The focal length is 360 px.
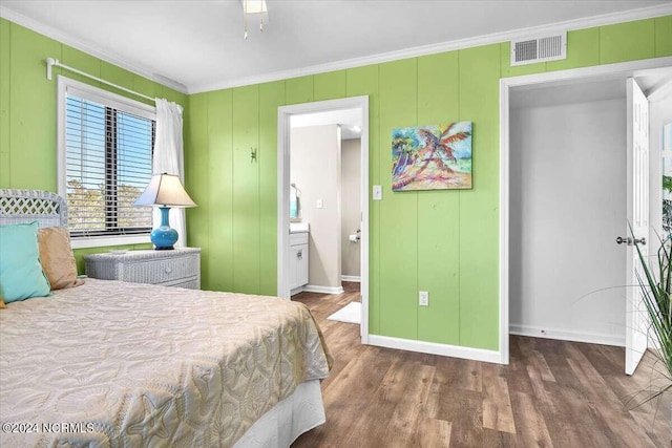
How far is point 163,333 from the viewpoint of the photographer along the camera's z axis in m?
1.25

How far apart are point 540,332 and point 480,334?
39.0 inches

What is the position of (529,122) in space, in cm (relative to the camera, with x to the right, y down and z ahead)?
(182, -96, 335)

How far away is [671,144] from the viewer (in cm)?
249

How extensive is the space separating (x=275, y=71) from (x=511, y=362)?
10.5 feet

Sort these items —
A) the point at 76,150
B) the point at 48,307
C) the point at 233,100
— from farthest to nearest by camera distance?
the point at 233,100, the point at 76,150, the point at 48,307

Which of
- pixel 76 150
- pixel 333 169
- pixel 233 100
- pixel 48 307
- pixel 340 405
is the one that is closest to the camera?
pixel 48 307

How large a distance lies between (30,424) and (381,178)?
2662mm

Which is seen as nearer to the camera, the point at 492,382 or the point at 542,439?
the point at 542,439

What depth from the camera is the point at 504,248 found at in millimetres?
2680

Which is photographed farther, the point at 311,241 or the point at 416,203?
the point at 311,241

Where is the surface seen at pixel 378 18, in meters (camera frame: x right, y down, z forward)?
(0.29, -1.42, 2.45)

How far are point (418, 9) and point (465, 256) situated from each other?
179cm

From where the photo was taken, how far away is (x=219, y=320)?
1402 millimetres

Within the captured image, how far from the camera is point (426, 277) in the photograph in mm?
2912

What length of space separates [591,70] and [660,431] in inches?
87.2

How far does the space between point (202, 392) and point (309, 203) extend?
4380 mm

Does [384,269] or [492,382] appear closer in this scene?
[492,382]

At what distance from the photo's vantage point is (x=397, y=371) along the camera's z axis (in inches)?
99.6

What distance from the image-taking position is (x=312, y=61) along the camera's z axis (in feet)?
10.3

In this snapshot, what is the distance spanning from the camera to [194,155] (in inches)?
150

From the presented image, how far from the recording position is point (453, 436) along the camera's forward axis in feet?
5.78

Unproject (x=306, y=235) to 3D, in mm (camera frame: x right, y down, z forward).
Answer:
(-437, 169, 5207)
